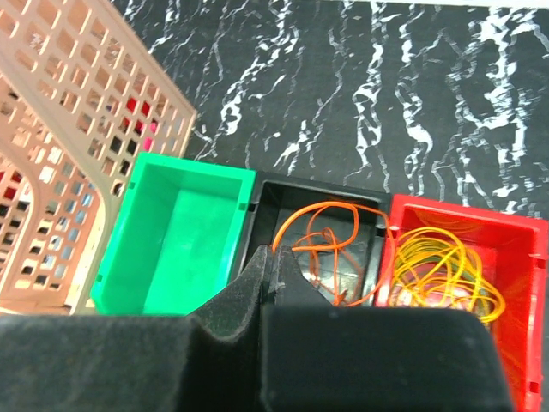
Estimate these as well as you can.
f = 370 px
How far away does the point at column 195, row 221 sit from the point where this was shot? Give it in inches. 16.5 inches.
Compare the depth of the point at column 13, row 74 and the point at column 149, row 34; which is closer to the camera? The point at column 13, row 74.
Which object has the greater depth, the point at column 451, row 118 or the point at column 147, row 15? The point at column 147, row 15.
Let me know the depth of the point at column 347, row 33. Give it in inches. 17.8 inches.
